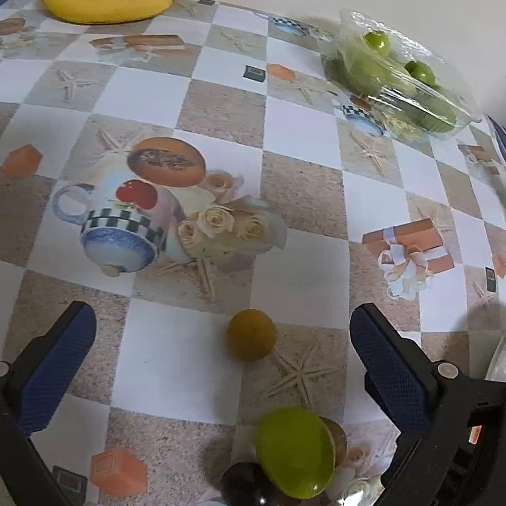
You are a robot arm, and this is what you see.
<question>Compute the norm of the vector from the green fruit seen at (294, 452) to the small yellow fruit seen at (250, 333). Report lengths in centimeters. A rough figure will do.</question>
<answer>6</answer>
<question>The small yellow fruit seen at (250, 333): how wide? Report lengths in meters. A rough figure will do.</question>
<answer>0.03</answer>
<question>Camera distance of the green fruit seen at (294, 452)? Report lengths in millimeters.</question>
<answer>102</answer>
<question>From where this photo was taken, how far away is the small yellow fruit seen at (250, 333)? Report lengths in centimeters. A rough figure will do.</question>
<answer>15</answer>
